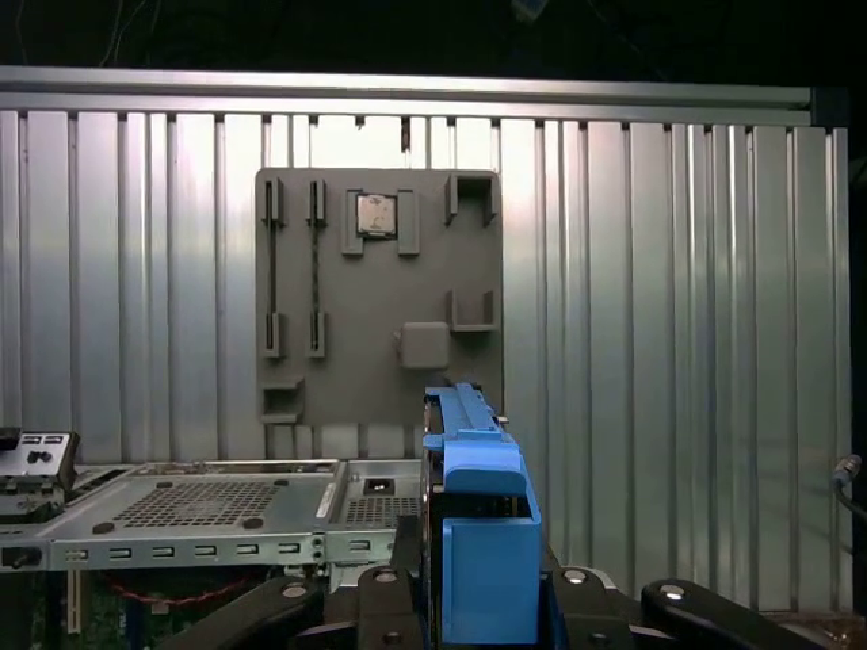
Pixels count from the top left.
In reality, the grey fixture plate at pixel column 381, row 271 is 0.20 metres wide.
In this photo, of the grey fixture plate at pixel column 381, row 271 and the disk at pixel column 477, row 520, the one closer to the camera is the disk.
